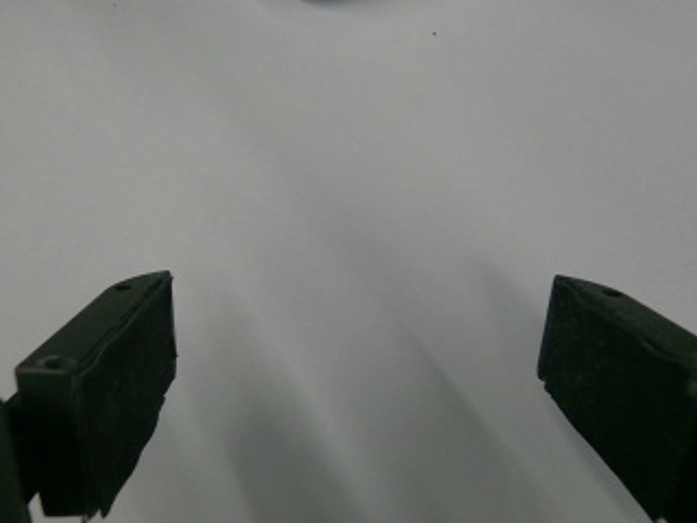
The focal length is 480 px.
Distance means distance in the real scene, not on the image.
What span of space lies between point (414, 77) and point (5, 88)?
0.159 metres

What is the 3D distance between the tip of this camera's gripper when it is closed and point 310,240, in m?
0.043

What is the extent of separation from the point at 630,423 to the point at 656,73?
0.174 metres

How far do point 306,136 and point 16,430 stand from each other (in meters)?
0.134

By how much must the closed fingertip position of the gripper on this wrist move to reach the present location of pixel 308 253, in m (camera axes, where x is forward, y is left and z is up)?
(0.036, 0.013, 0.009)

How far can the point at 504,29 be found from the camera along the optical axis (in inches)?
8.09

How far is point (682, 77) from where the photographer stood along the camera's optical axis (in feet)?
0.650

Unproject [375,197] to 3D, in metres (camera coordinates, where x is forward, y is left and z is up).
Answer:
(0.161, -0.009, 0.022)

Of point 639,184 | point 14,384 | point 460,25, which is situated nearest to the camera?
point 14,384

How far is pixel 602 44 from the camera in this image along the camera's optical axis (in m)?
0.205

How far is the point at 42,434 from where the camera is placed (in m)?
0.059

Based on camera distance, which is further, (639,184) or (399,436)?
(639,184)

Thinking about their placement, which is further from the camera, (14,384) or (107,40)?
(107,40)

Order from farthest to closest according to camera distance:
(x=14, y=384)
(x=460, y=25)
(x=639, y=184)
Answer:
(x=460, y=25) > (x=639, y=184) > (x=14, y=384)

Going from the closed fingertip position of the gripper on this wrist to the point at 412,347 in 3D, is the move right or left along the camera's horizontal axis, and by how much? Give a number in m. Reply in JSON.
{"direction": "right", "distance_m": 0.018}

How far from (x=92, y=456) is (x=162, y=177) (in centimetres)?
11.6

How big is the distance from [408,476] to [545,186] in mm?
107

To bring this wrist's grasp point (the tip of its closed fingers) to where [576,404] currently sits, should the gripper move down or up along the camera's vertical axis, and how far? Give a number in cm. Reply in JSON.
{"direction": "down", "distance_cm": 2.1}

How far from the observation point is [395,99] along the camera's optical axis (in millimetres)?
182

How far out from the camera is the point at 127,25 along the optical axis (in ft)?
0.629

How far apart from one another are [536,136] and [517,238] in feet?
0.151

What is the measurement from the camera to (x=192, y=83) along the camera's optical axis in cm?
17.9

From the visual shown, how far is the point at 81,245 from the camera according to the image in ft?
0.475

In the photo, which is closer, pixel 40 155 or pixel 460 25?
pixel 40 155

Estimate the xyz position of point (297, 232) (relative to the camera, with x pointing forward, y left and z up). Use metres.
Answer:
(0.152, 0.017, 0.010)

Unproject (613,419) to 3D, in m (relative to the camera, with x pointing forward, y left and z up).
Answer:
(0.085, -0.045, -0.027)

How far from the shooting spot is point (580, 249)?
0.517 feet
